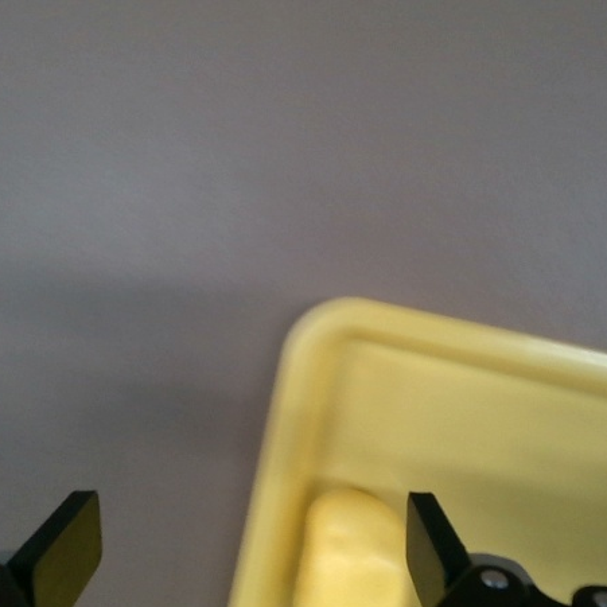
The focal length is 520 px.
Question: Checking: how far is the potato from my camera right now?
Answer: 257 mm.

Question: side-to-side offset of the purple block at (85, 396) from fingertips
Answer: Not visible.

